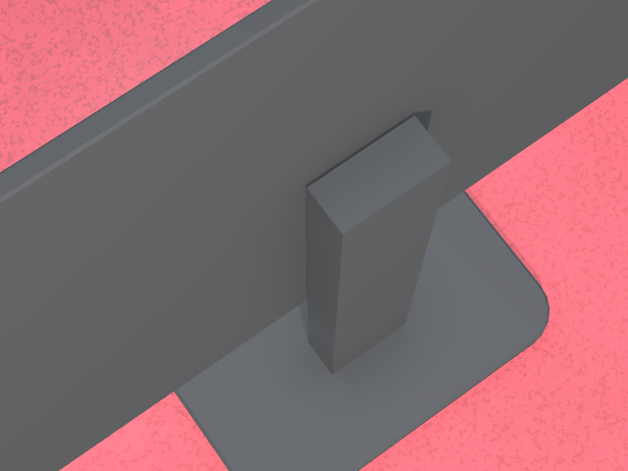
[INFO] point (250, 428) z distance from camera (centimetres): 77
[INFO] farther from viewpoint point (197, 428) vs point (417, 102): point (197, 428)
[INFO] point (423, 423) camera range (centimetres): 78
